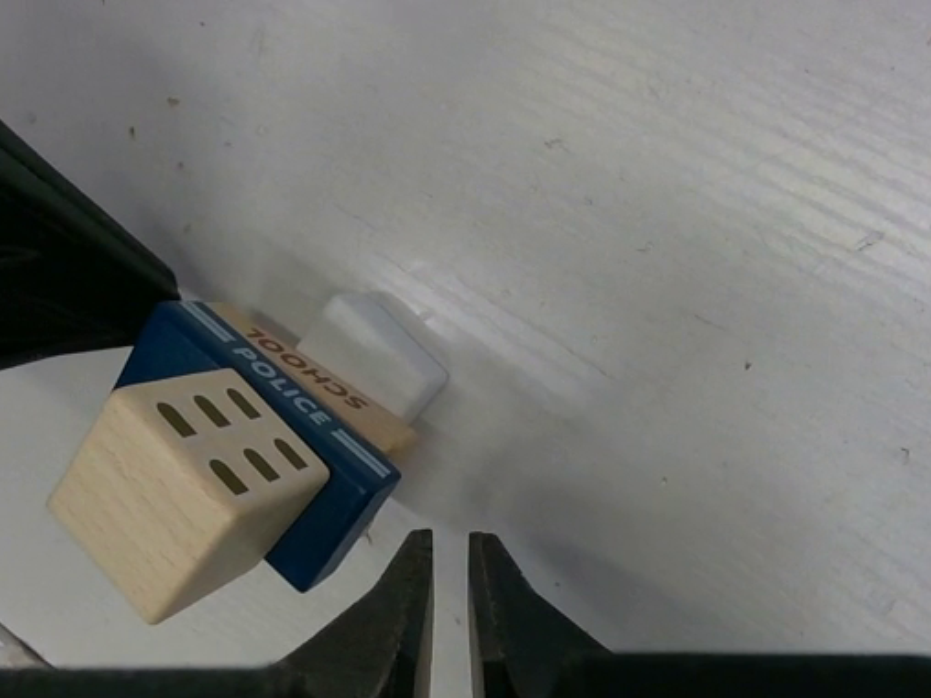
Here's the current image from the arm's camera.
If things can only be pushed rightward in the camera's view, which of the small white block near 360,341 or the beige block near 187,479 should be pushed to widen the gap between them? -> The small white block.
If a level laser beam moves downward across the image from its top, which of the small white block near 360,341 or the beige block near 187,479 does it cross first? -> The small white block.
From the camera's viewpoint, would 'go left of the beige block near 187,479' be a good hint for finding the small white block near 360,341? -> No.
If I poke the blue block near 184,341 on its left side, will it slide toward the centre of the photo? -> Yes.
